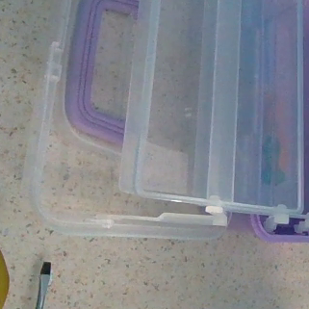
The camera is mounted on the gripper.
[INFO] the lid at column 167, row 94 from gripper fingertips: 10.1 in.
